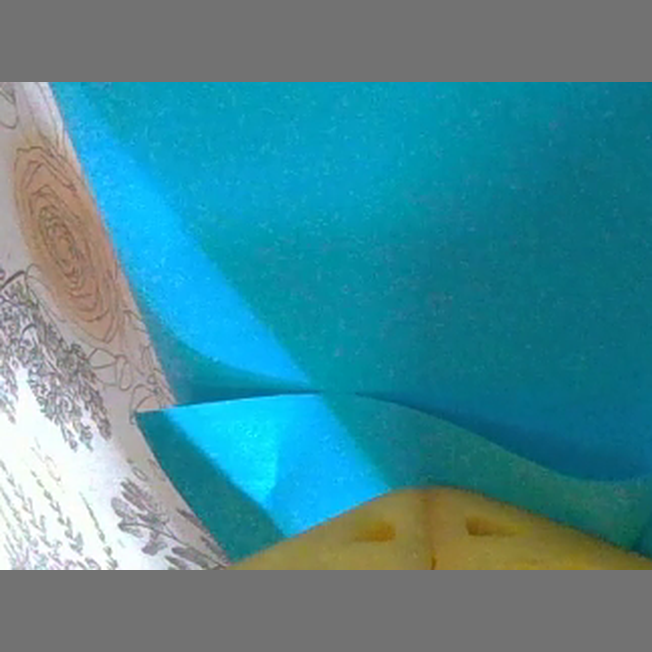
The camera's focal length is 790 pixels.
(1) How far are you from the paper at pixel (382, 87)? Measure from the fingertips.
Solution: about 0.052 m
